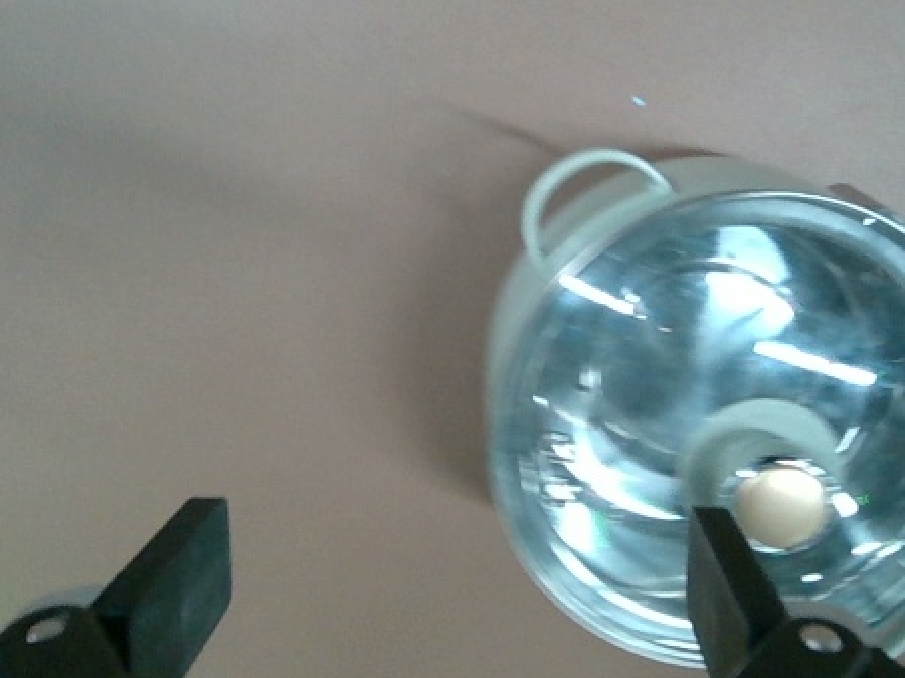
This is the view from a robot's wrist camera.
Prompt: How far do I shift left or right to line up with the pot at (554, 367)?
Response: right 1.2 inches

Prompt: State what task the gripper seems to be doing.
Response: Reaching for the lid's knob

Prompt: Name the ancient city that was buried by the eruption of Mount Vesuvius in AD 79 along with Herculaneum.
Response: The city was Pompeii.

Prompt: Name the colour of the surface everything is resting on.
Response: Brownish beige

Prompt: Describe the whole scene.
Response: A pale greenish-grey pot with a shiny, see-through lid sits on a plain brownish surface at the right of the view. The lid has a cream-coloured knob and catches several bright reflections. Two dark gripper fingers reach in from the bottom, one of them overlapping the lid.

